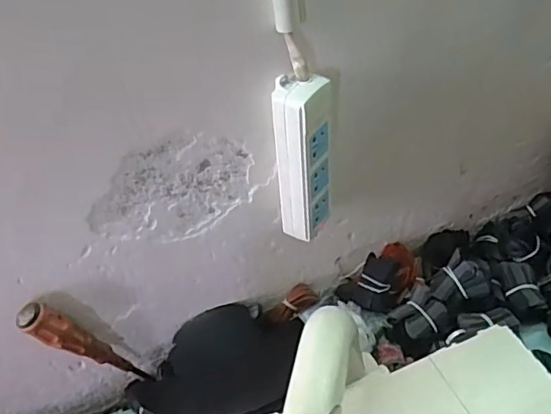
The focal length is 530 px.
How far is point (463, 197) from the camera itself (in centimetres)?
70.3

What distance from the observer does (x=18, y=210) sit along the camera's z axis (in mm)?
464

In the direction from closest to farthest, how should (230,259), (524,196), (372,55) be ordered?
(372,55)
(230,259)
(524,196)

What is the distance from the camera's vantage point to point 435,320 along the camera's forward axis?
0.65 meters

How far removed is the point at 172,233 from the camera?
54.5cm

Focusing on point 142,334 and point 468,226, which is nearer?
point 142,334

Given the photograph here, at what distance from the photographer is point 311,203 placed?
52.8 cm

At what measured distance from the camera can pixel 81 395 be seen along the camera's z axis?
2.101ft

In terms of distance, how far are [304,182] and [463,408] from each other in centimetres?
25.2

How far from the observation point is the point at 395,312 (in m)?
0.65

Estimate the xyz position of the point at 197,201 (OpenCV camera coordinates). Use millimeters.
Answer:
(-78, -6, 534)

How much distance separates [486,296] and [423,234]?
0.382 ft

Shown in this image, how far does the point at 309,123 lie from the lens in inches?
18.27

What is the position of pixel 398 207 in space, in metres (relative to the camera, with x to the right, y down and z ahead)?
(0.156, 0.000, 0.665)

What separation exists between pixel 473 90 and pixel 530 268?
0.871 ft

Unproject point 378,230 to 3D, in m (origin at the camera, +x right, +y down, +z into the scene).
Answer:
(0.131, 0.030, 0.674)

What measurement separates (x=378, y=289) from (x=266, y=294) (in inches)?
5.52

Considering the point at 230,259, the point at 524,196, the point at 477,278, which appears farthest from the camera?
the point at 524,196

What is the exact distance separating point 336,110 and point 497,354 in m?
0.28

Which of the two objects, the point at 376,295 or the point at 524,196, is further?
the point at 524,196

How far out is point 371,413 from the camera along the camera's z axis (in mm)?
480

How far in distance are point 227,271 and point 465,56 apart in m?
0.35
